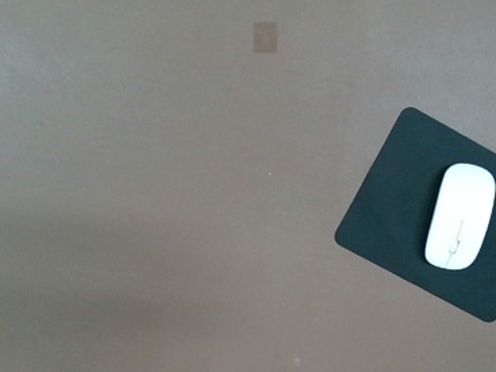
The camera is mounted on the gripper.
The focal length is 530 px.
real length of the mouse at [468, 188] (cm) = 11.4
